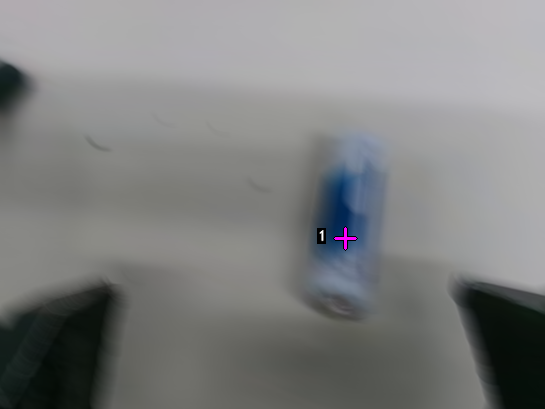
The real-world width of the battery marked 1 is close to 1cm.
